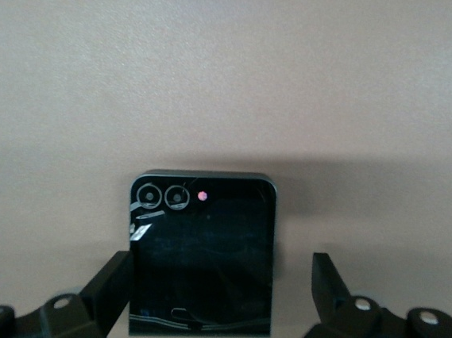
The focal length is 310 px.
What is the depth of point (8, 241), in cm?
16.0
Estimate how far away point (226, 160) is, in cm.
16.1
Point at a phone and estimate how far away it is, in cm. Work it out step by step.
Position in the image: (202, 224)
Edge pixels: (133, 252), (272, 252)
Size in the image = 272 - 133 = 139 px
Real size ≈ 6.7 cm
Depth = focal length × real size / size in the image = 310 × 6.7 / 139 = 14.9 cm
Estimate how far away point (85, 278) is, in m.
0.163
